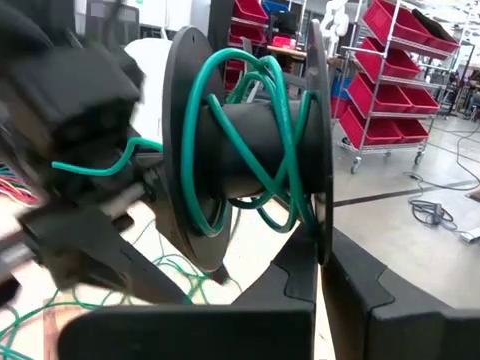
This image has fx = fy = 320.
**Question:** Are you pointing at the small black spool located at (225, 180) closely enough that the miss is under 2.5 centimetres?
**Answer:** no

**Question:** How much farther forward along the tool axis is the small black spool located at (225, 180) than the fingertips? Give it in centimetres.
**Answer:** 1.4 centimetres

